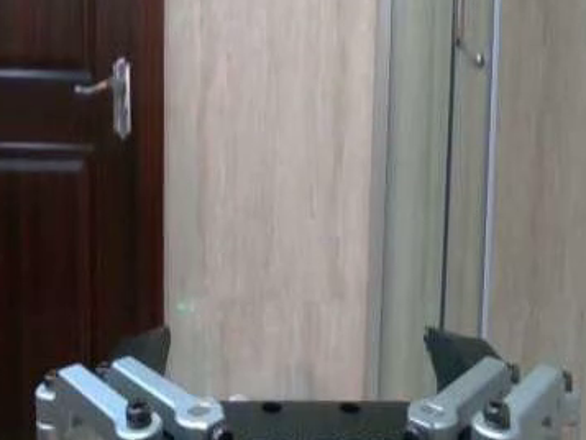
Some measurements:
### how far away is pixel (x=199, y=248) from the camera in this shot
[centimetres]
127.6

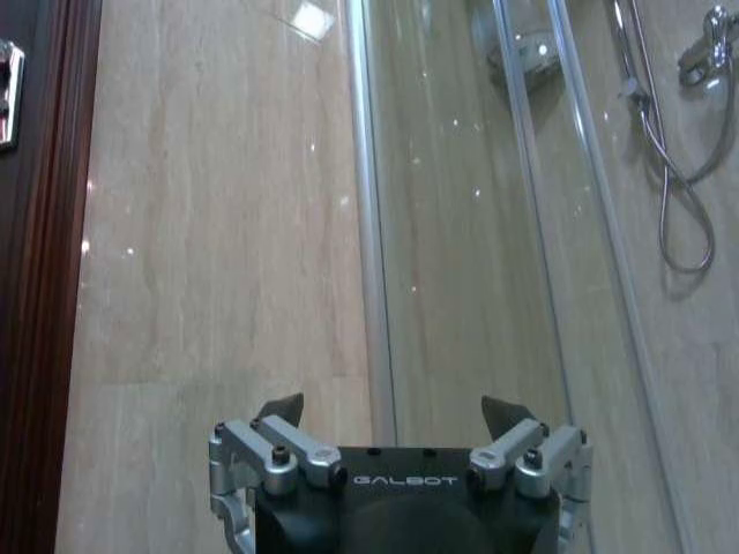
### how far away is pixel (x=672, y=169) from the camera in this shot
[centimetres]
111.1

